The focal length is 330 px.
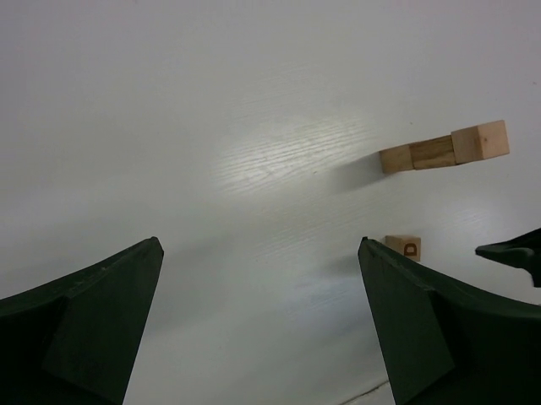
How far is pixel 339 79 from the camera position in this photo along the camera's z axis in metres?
0.399

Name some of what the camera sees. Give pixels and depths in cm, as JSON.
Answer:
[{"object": "tower", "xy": [444, 150], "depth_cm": 31.1}]

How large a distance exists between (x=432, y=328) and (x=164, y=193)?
0.314 metres

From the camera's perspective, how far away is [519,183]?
1.551 ft

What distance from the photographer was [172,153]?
1.155 ft

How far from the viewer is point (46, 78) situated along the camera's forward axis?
0.322 m

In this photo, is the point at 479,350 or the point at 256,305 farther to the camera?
the point at 256,305

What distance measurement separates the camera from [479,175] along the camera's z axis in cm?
45.5

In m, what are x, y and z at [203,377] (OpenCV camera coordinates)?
(-0.078, 0.193, 0.363)

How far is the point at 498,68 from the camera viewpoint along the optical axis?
46.0 cm

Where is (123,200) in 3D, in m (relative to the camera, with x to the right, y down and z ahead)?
(-0.155, -0.003, 0.341)

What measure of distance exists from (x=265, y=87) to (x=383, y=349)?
32.1 cm

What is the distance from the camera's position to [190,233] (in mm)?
358

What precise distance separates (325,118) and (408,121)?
11.6cm

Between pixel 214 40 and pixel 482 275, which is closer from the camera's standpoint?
pixel 214 40

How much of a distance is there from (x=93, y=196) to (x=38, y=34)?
0.165 metres

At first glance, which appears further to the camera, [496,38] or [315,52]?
[496,38]

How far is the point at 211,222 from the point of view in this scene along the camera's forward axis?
1.193 ft
